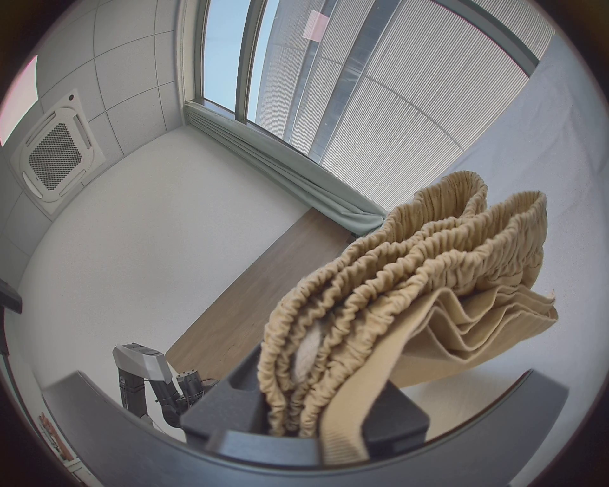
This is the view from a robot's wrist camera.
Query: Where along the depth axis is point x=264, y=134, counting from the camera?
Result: It's about 117.5 centimetres away.
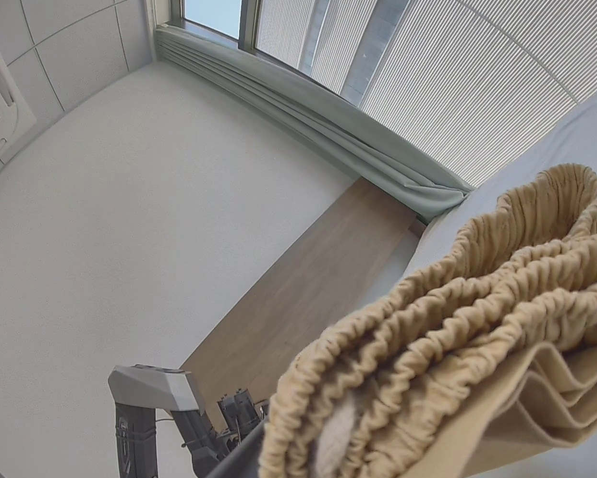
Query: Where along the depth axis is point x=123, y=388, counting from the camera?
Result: It's about 30.8 centimetres away.
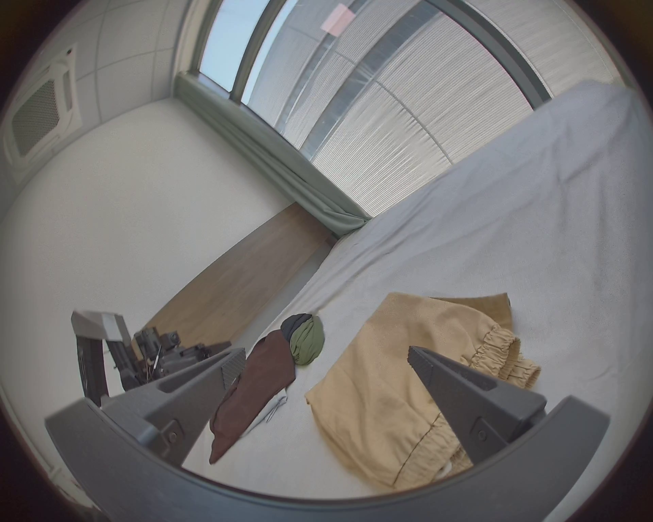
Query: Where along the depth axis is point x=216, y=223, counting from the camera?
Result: It's about 102.5 centimetres away.
